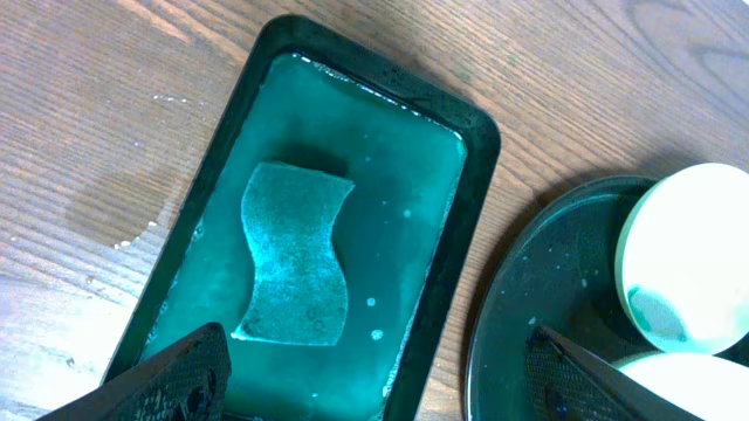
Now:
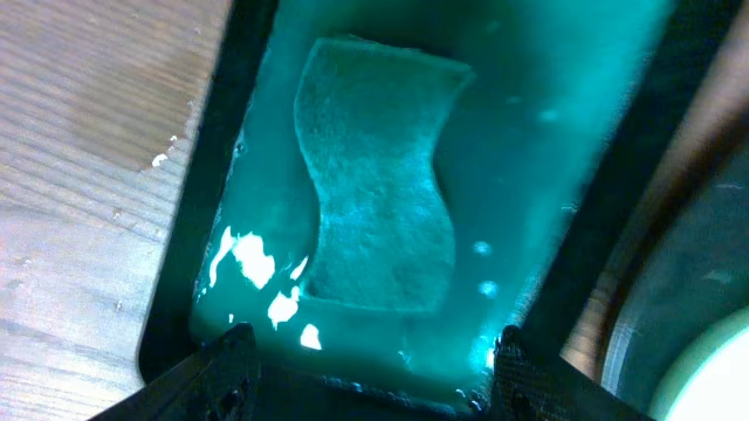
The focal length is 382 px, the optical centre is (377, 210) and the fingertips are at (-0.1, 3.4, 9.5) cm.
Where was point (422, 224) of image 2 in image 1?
[326, 280]
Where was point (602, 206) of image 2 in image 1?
[442, 269]
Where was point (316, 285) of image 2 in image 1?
[250, 326]
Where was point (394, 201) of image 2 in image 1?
[307, 264]
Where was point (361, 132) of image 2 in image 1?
[285, 218]
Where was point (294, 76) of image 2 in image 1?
[242, 184]
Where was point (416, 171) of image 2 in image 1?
[321, 244]
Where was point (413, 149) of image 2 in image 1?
[320, 229]
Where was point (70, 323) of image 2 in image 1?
[19, 382]
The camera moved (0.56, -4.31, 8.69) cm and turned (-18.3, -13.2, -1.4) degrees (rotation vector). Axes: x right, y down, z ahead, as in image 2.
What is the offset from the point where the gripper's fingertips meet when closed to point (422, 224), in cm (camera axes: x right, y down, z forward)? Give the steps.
In image 1: (326, 280)
Lens distortion: small
Without the rotation = (326, 280) rotated by (18.3, 13.2, 1.4) degrees = (415, 156)
Parallax in y = 156 − 224 = -68 px
Pixels from centre = 156 − 210 = -54 px
Depth = (focal length × move down − pixels from centre × move ahead) ÷ parallax = (382 × (-4.31) − (-54) × 8.69) ÷ (-68) = (-1646.42 − (-469.26)) ÷ (-68) = -1177.16 ÷ (-68) = 17.3 cm
Right of the camera = (x − centre x) × depth ÷ focal length = (422 − 377) × 17.3 ÷ 382 = 2.0 cm
Down from the camera = (y − centre y) × depth ÷ focal length = (224 − 210) × 17.3 ÷ 382 = 0.6 cm
From the fingertips = (right, down, depth) − fingertips = (2.0, 0.6, 17.3) − (-0.1, 3.4, 9.5) = (2.1, -2.8, 7.8) cm
Between the fingers? no
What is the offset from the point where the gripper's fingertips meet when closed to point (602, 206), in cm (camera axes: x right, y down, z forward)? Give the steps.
In image 1: (442, 269)
Lens distortion: small
Without the rotation = (442, 269) rotated by (18.3, 13.2, 1.4) degrees = (539, 148)
Parallax in x = 539 − 602 = -63 px
Pixels from centre = 539 − 377 = 162 px
Depth = (focal length × move right − pixels from centre × move ahead) ÷ parallax = (382 × 0.56 − 162 × 8.69) ÷ (-63) = (213.92 − 1407.78) ÷ (-63) = -1193.86 ÷ (-63) = 19.0 cm
Right of the camera = (x − centre x) × depth ÷ focal length = (602 − 377) × 19.0 ÷ 382 = 11.2 cm
Down from the camera = (y − centre y) × depth ÷ focal length = (206 − 210) × 19.0 ÷ 382 = -0.2 cm
From the fingertips = (right, down, depth) − fingertips = (11.2, -0.2, 19.0) − (-0.1, 3.4, 9.5) = (11.3, -3.6, 9.5) cm
Between the fingers? no
